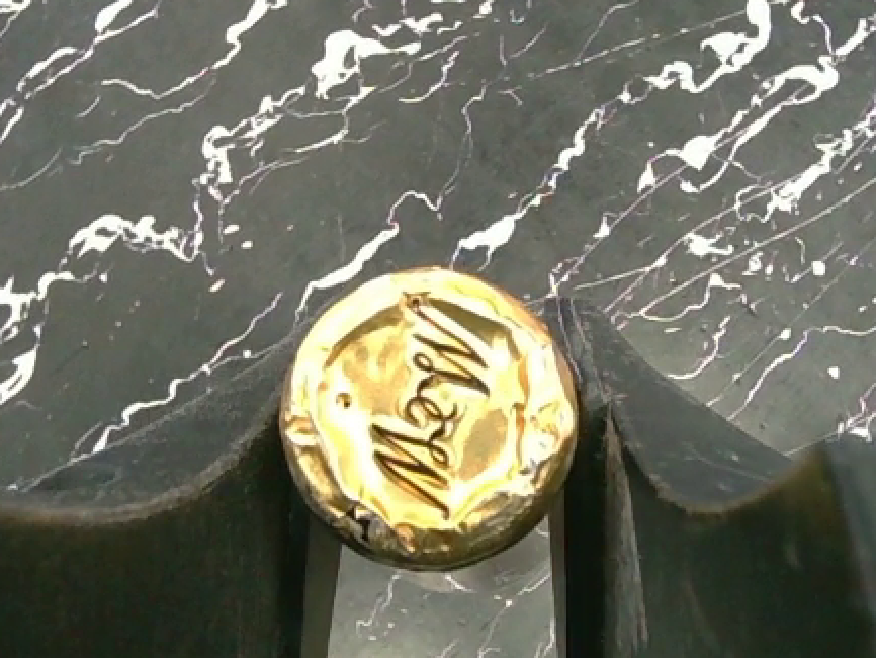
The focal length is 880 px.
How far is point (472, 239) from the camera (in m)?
0.424
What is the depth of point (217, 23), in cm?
46.7
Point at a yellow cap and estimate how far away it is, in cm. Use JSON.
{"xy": [429, 391], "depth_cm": 9.5}
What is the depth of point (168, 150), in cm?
44.4
